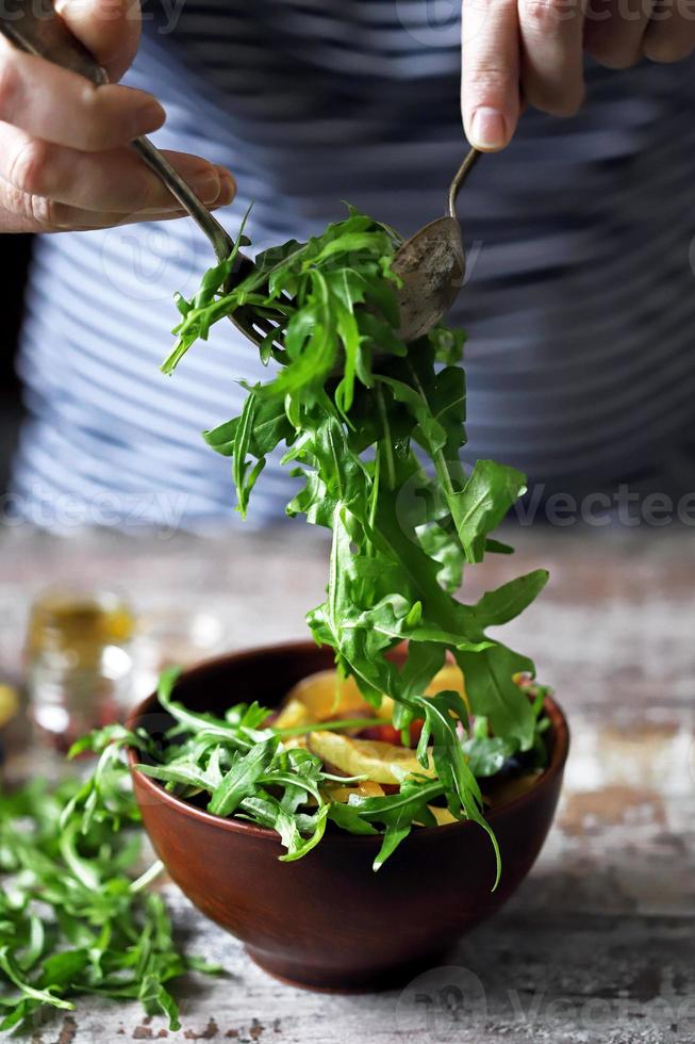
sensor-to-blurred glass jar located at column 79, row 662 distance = 83.5 cm
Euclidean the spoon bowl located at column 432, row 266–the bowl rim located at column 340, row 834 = 18.5 cm
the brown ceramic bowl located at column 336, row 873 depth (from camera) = 58.7 cm
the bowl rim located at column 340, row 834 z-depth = 58.9 cm
